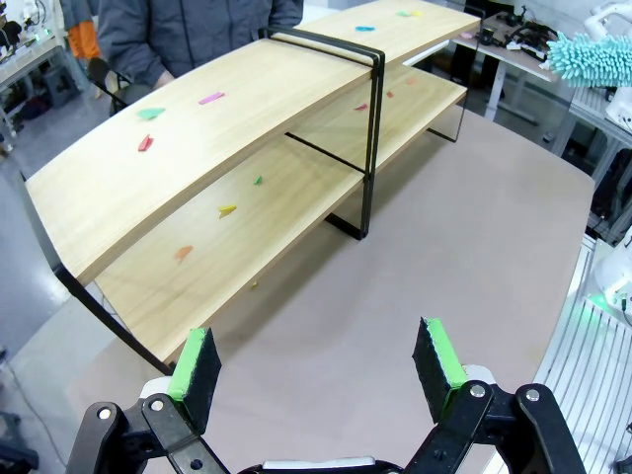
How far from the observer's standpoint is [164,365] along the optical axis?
1.226 feet

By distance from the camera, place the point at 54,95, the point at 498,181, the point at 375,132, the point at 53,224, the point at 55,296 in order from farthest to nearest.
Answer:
the point at 54,95
the point at 55,296
the point at 498,181
the point at 375,132
the point at 53,224

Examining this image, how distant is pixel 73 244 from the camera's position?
25.3 centimetres

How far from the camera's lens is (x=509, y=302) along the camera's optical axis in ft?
1.880

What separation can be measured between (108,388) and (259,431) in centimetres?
26.9

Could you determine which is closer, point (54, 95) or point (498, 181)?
point (498, 181)

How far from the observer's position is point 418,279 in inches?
24.11

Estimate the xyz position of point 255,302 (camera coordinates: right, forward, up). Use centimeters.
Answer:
(-10.3, 59.7, -10.3)

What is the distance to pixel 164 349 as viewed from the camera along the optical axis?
381 mm

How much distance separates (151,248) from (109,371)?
0.247 m

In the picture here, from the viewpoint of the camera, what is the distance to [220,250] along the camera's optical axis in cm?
46.7

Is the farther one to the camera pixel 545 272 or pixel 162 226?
pixel 545 272

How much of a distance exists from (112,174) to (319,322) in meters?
0.389

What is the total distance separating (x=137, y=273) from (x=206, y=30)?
2.089 feet

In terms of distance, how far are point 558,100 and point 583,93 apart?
3.877ft

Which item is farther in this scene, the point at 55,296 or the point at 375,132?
the point at 55,296

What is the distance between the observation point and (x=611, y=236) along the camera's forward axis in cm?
153.1

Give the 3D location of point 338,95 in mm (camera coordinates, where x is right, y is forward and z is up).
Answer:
(25, 376, 163)

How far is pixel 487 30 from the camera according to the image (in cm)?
148.3

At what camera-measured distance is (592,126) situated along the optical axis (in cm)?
158.3

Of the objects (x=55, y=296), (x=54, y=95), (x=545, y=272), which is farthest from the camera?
(x=54, y=95)

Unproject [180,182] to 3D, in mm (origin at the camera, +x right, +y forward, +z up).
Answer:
(-116, 288, 51)

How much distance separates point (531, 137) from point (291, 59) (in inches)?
96.57
